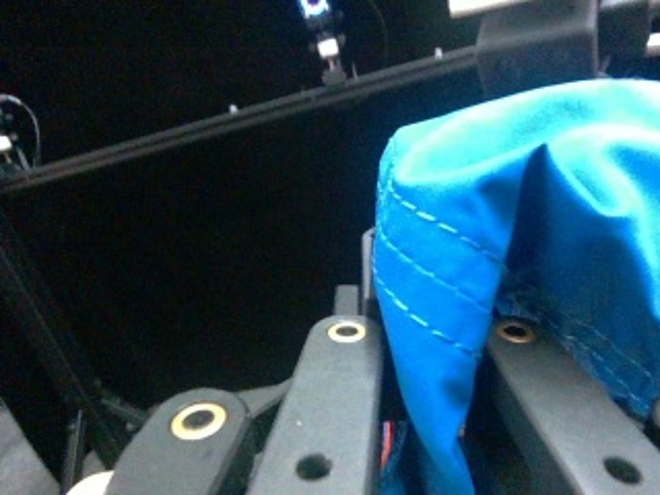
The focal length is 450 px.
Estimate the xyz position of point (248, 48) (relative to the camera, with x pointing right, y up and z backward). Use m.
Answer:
(-0.214, 0.529, -1.199)

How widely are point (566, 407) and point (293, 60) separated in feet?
4.144

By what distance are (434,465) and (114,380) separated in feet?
5.397

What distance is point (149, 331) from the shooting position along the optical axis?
1429mm

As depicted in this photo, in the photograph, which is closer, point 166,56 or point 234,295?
point 166,56

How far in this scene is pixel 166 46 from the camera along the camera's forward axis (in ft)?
3.971

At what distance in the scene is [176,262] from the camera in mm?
1346

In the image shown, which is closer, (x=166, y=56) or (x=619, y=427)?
(x=619, y=427)

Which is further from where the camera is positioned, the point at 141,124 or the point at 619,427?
the point at 141,124

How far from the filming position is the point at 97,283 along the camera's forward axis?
1381 millimetres

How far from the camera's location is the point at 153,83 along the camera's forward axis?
124.5cm

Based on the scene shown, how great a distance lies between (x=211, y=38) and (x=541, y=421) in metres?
1.320

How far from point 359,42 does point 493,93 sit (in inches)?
42.67

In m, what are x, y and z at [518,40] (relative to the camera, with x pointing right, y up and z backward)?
(0.072, 0.079, -0.165)

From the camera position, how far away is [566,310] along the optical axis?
0.262 feet

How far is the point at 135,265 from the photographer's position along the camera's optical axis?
1354 mm

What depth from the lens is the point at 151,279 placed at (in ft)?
4.486

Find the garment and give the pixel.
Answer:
(586, 217)
